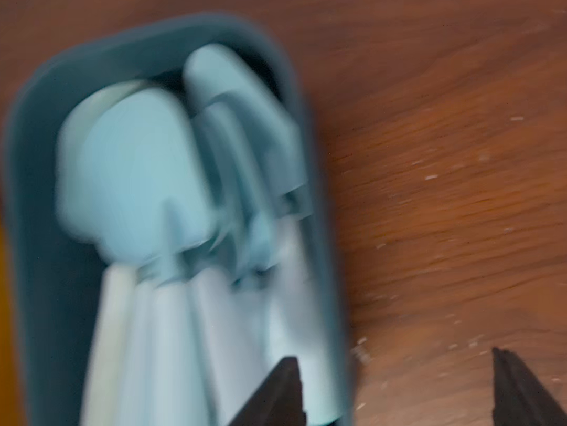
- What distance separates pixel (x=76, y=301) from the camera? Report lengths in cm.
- Looks like 24.9 centimeters.
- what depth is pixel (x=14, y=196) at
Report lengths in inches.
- 9.0 inches or so.
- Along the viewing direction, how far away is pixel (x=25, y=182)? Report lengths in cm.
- That's 23.3 centimeters.
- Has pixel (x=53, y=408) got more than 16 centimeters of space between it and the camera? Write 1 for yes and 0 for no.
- 1
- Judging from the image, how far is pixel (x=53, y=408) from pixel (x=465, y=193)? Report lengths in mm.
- Best guess: 257 millimeters.
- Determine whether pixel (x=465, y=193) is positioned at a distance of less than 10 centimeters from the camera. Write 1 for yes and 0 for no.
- 0
